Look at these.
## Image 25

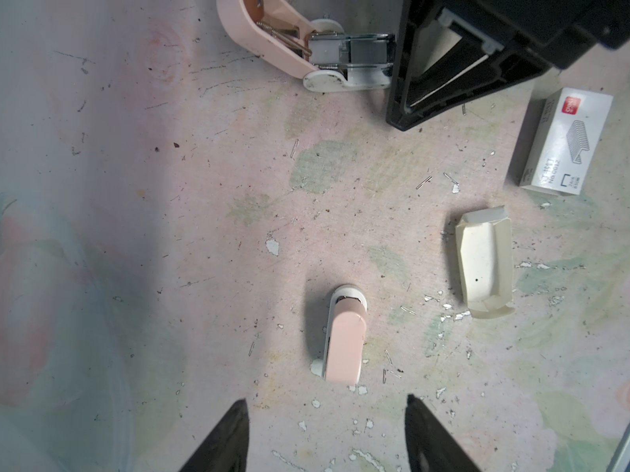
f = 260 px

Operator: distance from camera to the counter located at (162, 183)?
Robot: 204mm.
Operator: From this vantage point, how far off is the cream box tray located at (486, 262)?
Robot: 180mm.
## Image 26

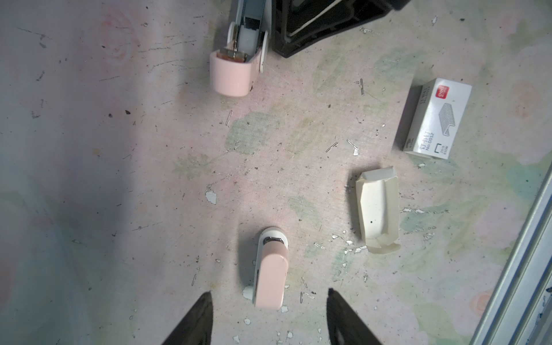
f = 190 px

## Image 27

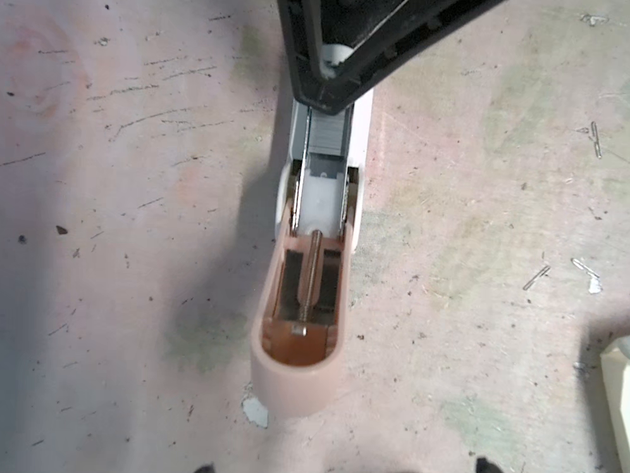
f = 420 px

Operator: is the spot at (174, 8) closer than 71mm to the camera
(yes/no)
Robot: No.
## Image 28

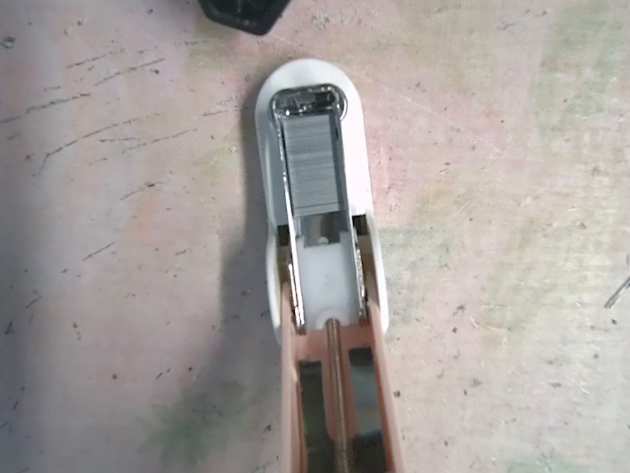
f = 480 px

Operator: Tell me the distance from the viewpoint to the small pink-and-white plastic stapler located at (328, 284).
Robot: 112mm.
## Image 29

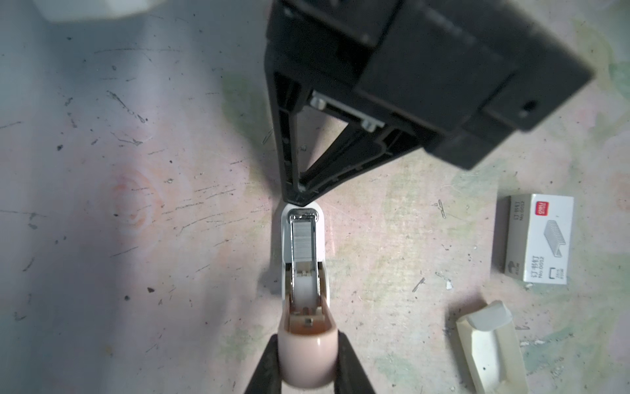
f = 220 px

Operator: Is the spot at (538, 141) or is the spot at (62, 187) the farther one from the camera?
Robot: The spot at (538, 141).
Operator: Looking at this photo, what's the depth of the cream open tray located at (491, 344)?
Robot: 161mm.
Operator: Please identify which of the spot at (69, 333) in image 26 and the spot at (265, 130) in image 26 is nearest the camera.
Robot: The spot at (265, 130) in image 26.
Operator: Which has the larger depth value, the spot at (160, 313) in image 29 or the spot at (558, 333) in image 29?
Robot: The spot at (558, 333) in image 29.
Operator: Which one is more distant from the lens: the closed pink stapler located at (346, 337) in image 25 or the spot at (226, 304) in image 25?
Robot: The spot at (226, 304) in image 25.
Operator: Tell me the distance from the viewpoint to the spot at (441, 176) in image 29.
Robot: 157mm.
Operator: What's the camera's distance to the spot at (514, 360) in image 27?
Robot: 161mm.
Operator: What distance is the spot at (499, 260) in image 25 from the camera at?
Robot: 176mm.
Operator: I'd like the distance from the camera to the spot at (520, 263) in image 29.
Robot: 149mm.
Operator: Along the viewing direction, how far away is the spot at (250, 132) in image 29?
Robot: 144mm.
